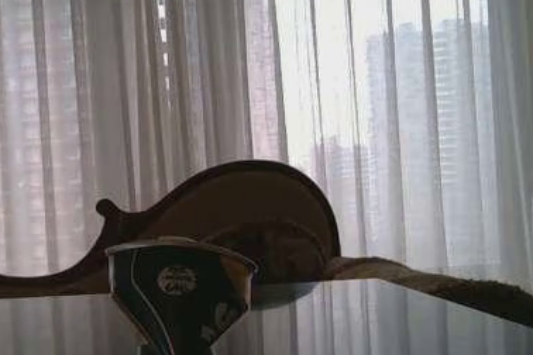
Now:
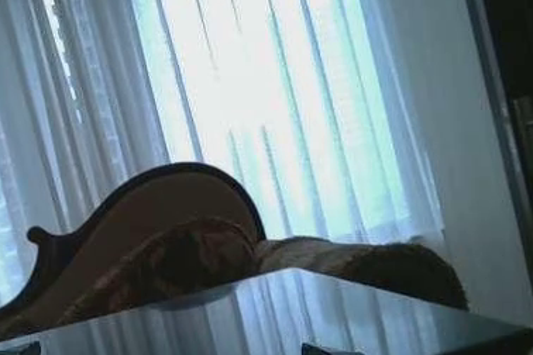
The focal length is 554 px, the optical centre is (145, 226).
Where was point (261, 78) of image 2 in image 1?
[365, 89]
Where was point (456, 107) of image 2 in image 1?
out of view
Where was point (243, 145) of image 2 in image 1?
[332, 157]
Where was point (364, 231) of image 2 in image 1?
[447, 269]
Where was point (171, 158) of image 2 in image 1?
[254, 155]
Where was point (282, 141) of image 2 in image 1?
[375, 159]
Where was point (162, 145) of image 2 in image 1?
[248, 142]
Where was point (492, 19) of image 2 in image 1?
out of view
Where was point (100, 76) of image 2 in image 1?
[198, 62]
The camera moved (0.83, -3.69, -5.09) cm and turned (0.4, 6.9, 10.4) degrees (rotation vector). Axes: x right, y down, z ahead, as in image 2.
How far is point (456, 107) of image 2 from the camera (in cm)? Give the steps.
Match in image 1: out of view, so can't triangulate
Estimated depth ≈ 196.8 cm
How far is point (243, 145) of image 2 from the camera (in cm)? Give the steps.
Match in image 1: (332, 157)
Lens distortion: small
Without the rotation = (332, 157) rotated by (-0.4, -6.9, -10.4) degrees = (246, 137)
Shift in y = 137 − 145 = -8 px, too small to triangulate
Estimated depth ≈ 263.8 cm
